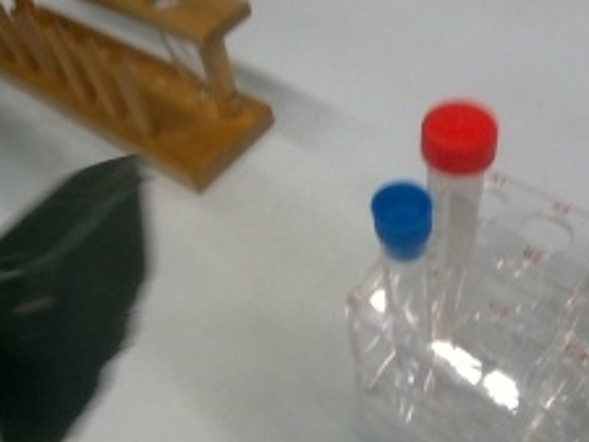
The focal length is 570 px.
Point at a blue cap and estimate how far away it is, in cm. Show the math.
Location: (401, 202)
Endpoints: (401, 184), (401, 260)
Size in the image = 260 − 184 = 76 px
Real size ≈ 2.1 cm
Depth = focal length × real size ÷ size in the image = 570 × 2.1 ÷ 76 = 15.8 cm
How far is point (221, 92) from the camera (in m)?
0.319
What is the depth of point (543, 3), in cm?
40.6
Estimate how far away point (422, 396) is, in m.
0.222
